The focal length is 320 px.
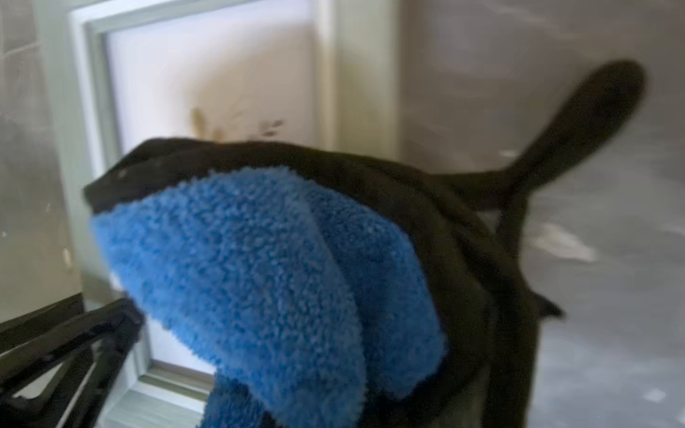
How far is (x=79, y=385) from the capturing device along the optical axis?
127 mm

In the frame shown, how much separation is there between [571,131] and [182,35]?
13.8 centimetres

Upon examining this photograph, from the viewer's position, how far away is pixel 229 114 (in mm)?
122

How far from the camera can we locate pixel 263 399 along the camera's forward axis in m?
0.065

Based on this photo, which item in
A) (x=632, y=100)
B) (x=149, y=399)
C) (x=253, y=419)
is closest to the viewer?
(x=253, y=419)

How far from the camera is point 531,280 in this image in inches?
4.40

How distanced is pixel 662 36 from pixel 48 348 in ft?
0.719

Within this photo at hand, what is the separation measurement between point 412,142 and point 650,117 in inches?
2.39

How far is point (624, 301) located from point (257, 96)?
13.4cm

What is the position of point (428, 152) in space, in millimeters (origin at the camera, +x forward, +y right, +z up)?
(109, 28, 19)

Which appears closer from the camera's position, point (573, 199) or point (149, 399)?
point (573, 199)

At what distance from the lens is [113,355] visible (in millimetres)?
137

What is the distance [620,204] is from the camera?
0.332 ft

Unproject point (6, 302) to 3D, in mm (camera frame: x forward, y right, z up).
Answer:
(199, -237, -58)

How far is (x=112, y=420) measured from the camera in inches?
6.65

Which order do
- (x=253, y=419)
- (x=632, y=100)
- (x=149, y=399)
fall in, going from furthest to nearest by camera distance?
1. (x=149, y=399)
2. (x=632, y=100)
3. (x=253, y=419)

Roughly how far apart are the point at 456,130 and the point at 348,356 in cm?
7.3

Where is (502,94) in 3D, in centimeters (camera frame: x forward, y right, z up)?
(10.1, 4.7, 3.4)

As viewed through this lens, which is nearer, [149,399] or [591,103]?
[591,103]

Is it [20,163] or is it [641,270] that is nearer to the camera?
[641,270]

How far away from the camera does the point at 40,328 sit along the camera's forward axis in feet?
0.440

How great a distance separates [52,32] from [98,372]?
0.484ft

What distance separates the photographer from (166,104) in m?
0.127
